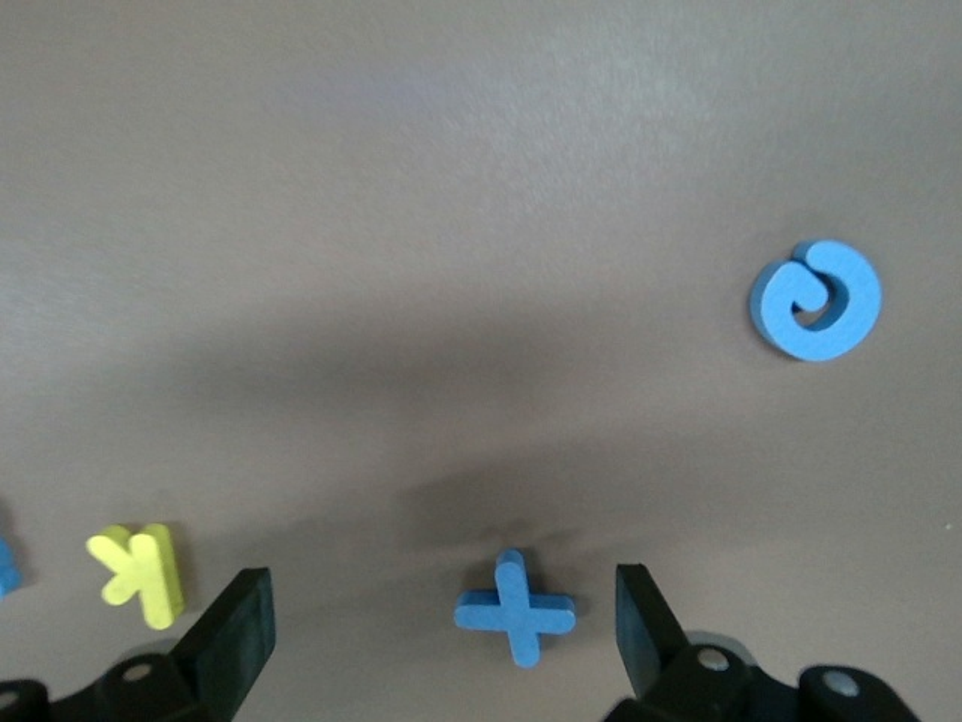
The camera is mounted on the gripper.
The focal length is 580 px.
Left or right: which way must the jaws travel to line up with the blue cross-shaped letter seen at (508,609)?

right

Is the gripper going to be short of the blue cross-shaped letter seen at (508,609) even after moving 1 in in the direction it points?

No

